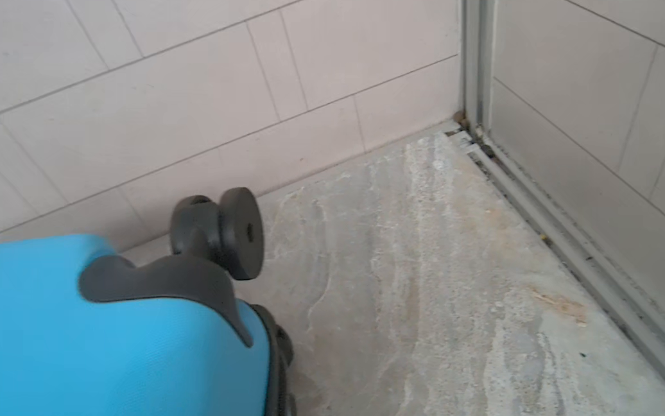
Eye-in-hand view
**Question:** Please tell me the depth of the spot at 83,314 as seen from the camera. (in centimetres) No need to be exact. Say it as you would aloud.
**Answer:** Twenty-one centimetres.

**Question:** What's the camera's distance to the spot at 605,192? (in centimetres) No need to be exact. Say it as you would aloud.
**Answer:** Forty-two centimetres.

**Question:** What's farther from the viewpoint: the spot at 329,178 or the spot at 610,46?
**Answer:** The spot at 329,178.

**Question:** camera distance: the spot at 291,207 less than the spot at 187,3?
**Answer:** No.

**Question:** Distance of the spot at 605,192 relative to the spot at 610,46? (in centimetres) No need to be exact. Say it as you would aloud.
**Answer:** Thirteen centimetres.

